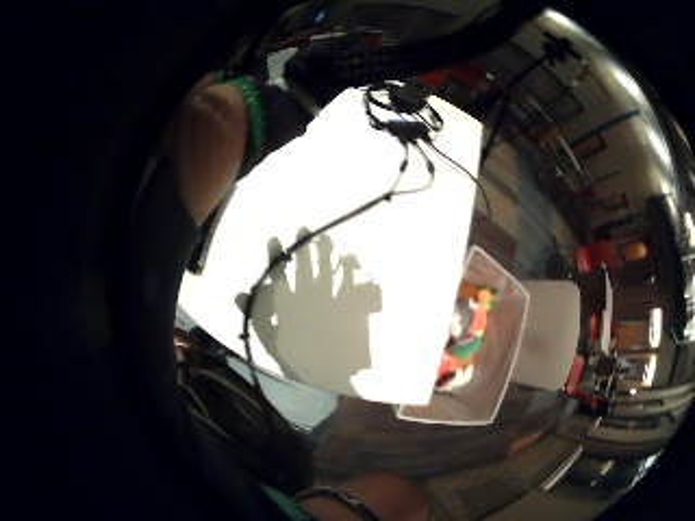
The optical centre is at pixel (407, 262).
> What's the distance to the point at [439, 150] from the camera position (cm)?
Approx. 35.2 cm.
